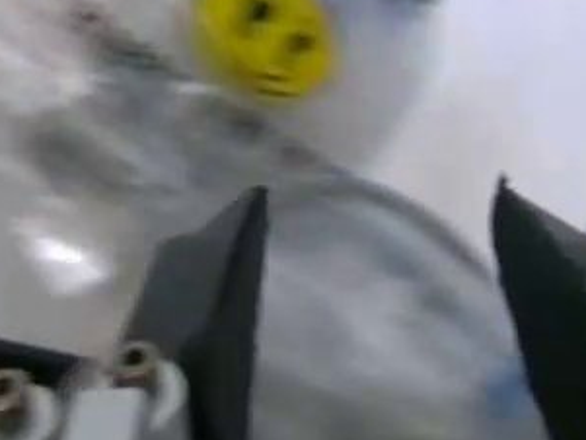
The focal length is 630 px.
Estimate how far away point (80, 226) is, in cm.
42.7
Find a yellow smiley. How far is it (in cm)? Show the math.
Pixel: (263, 26)
Edge pixels: (195, 27), (329, 27)
Size in pixels = 329 - 195 = 134 px
True size: about 9.1 cm
Depth = focal length * true size / size in pixels = 630 * 9.1 / 134 = 42.8 cm
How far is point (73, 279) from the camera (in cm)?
43.9
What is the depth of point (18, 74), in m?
0.38
